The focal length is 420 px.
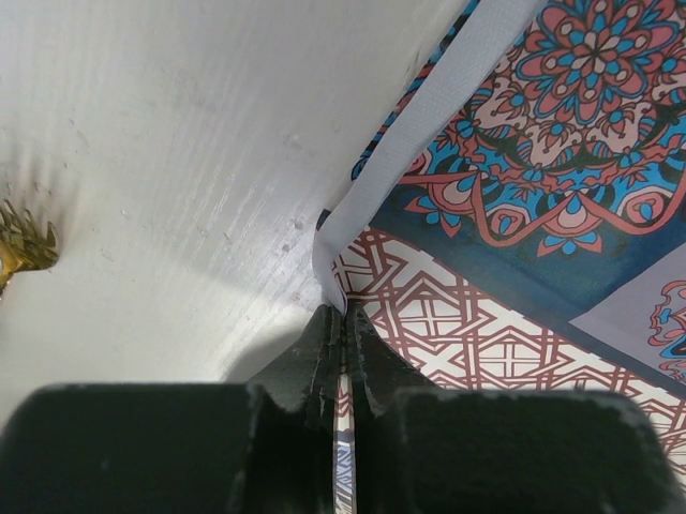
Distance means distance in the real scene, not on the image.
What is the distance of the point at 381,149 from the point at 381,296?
53mm

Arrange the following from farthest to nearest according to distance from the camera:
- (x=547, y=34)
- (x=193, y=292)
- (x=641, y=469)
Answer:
1. (x=193, y=292)
2. (x=547, y=34)
3. (x=641, y=469)

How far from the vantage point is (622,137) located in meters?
0.10

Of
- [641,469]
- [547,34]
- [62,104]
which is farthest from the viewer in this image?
[62,104]

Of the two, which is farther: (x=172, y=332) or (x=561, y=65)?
(x=172, y=332)

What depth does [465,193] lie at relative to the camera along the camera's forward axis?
0.368 ft

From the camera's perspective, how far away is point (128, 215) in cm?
13.4

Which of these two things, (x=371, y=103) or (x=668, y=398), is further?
(x=668, y=398)

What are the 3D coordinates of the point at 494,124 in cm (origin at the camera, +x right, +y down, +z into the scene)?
(3.6, -3.2, 9.9)

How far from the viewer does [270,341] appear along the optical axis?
0.17m

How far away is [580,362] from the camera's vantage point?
151mm

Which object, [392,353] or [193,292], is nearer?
[392,353]

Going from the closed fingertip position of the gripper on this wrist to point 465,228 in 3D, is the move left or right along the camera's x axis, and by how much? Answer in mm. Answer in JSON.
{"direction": "right", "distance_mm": 35}

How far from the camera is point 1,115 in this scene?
11.4 cm

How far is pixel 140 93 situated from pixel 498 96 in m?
0.09

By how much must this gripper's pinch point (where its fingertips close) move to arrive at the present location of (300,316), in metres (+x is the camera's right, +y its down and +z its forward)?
(-0.016, 0.002, 0.006)

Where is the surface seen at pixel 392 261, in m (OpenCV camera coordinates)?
(0.015, 0.000, 0.131)

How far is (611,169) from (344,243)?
0.237ft

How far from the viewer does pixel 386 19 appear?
8.6 cm

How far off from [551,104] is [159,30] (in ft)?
0.30

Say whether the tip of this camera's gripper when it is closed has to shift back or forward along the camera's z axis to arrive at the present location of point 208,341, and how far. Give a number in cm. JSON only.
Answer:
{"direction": "forward", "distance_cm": 2.5}

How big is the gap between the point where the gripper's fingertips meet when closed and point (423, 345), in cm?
3.2

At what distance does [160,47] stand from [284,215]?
5.2 cm

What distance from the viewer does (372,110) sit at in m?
0.10

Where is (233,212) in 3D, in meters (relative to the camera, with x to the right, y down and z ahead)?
(-0.033, -0.015, 0.127)

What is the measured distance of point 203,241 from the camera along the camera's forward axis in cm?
13.7

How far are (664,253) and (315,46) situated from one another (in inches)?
4.26
